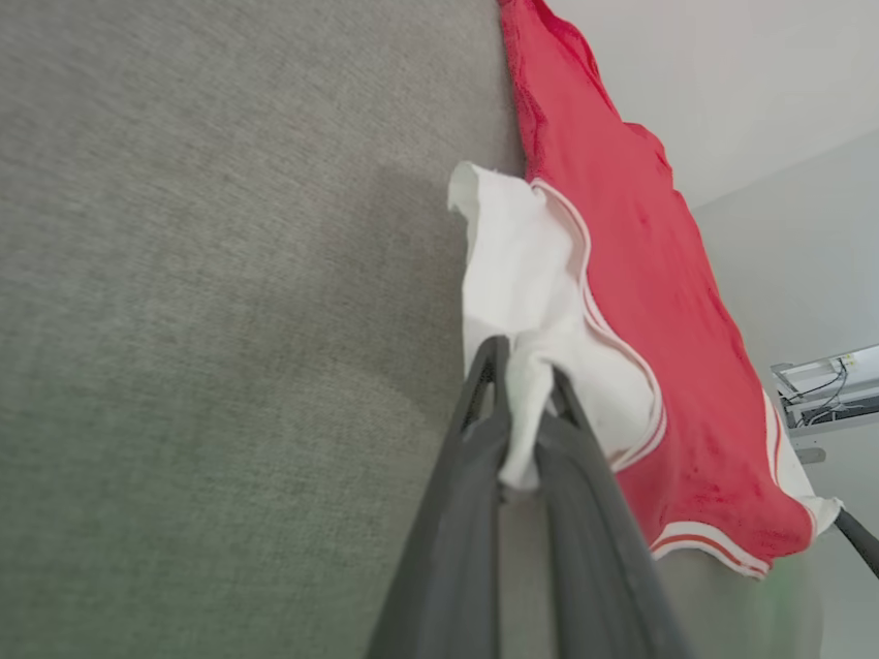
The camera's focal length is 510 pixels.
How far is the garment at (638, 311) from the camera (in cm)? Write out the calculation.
Actual size: about 37.3 cm
Opposite edges: (505, 42), (766, 570)
Size in the image = sqrt((766 - 505)^2 + (570 - 42)^2) = 589 px
Distance = focal length * actual size / size in the image = 510 * 37.3 / 589 = 32.3 cm
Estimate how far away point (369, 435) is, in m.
0.156
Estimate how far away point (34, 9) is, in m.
0.121
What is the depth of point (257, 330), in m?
0.139
